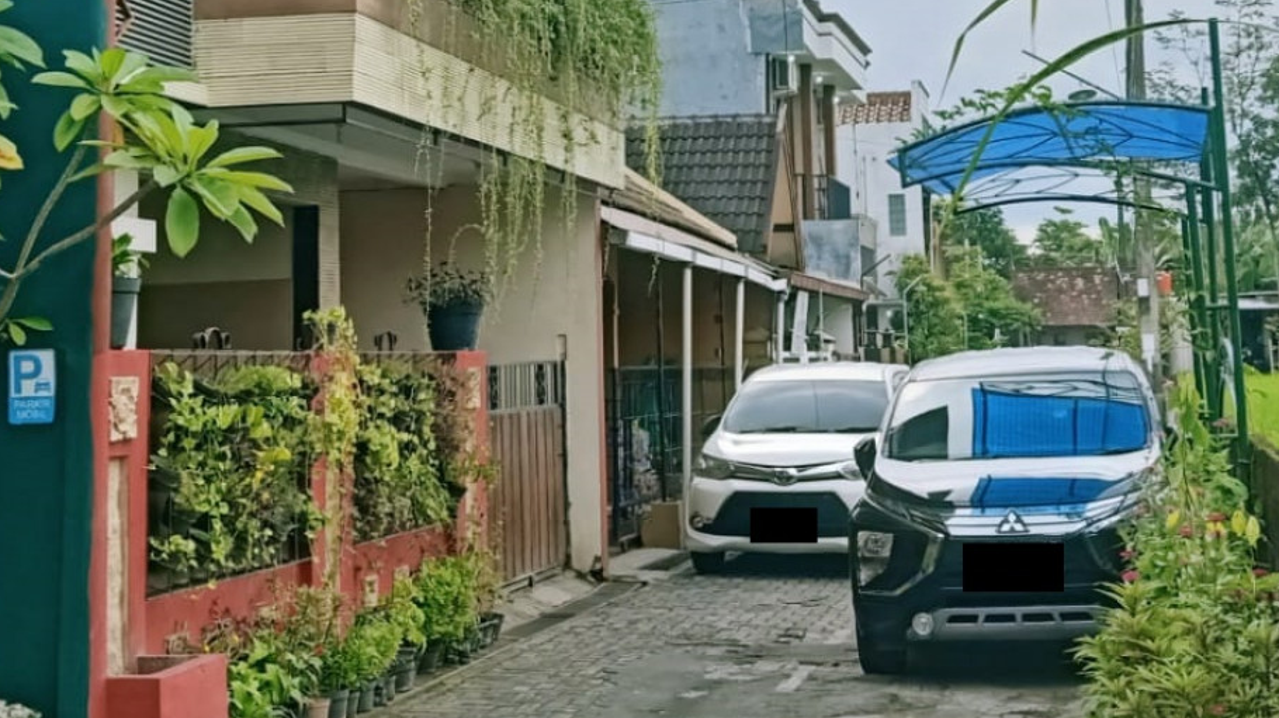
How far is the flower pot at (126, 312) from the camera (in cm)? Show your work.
Edges: (127, 275), (123, 349)
Real size ~ 31.9 cm
Size in the image = sqrt((127 - 123)**2 + (349 - 275)**2) = 74 px
Focal length ~ 1950 px
Distance = focal length * real size / size in the image = 1950 * 31.9 / 74 = 840.6 cm
